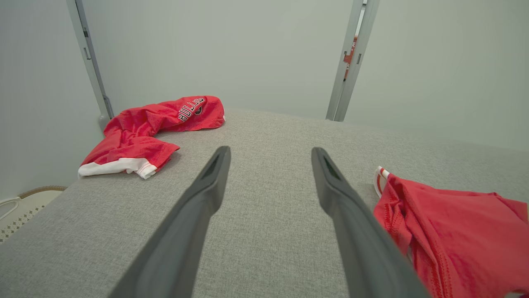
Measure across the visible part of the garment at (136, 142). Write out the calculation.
True size ≈ 22.3 cm
Edges: (93, 174), (201, 96)
Size in the image = √((201 - 93)² + (174 - 96)²) = 133 px
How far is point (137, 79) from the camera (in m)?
0.855
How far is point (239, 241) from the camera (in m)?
0.214
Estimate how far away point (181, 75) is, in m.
0.823
